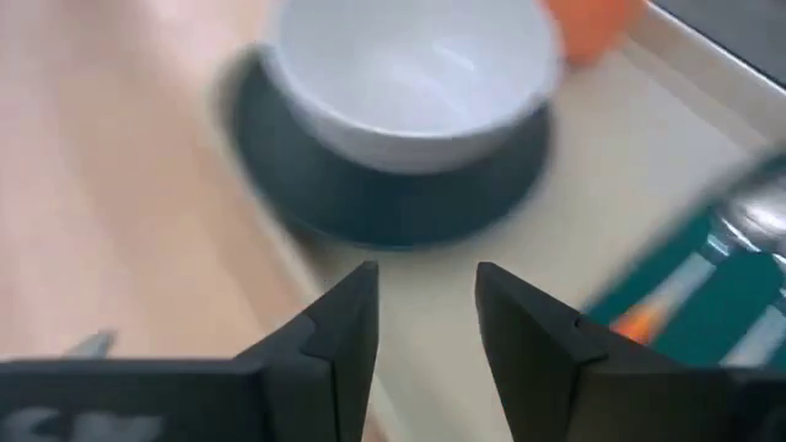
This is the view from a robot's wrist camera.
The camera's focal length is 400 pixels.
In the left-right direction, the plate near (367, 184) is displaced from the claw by 0.023 m left.
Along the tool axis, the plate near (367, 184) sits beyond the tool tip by 0.121 m.
